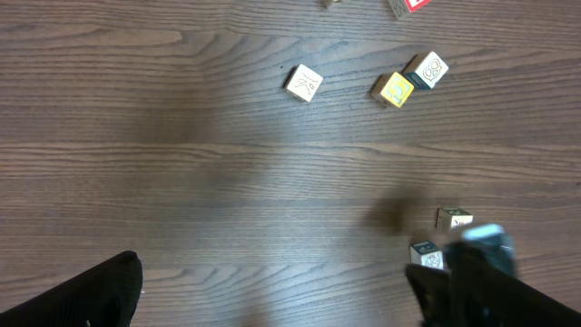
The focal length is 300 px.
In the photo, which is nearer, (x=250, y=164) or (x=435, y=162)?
(x=250, y=164)

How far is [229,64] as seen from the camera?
329 millimetres

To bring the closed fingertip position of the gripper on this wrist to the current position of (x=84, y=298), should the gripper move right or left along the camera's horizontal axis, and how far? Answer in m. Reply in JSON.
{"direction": "left", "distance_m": 0.047}

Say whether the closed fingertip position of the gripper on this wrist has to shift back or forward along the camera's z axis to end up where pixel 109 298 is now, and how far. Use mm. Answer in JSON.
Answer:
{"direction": "back", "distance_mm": 19}

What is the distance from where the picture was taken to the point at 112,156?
1.096ft

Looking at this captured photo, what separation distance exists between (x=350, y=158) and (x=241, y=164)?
0.136 metres

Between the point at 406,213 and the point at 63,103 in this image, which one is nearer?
the point at 63,103

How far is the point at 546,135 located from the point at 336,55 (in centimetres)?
31.1

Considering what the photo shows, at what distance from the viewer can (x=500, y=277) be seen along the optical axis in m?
0.075

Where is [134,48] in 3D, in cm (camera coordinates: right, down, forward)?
(-16.8, -12.4, 31.4)

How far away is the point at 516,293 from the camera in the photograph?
6.7cm

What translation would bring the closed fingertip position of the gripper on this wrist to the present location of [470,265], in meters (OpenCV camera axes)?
(0.051, -0.005, -0.013)

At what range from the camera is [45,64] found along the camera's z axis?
1.008ft

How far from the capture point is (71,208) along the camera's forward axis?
34.1 centimetres

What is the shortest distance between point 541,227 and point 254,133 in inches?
17.20

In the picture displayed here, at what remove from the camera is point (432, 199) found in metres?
0.396

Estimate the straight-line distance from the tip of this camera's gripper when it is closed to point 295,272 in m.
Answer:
0.319

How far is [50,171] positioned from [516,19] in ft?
1.905

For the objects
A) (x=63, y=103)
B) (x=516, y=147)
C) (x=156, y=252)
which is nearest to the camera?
(x=63, y=103)

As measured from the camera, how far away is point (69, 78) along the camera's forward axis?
0.312 m

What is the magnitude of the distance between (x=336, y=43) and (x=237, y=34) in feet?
0.369

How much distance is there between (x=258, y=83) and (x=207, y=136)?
8.5 cm

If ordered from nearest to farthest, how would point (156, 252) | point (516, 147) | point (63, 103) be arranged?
point (63, 103) < point (156, 252) < point (516, 147)

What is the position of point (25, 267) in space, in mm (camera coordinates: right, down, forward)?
(-317, 123, 349)

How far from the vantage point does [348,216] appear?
386 millimetres

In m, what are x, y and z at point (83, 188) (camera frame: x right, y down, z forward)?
(-0.240, 0.028, 0.338)
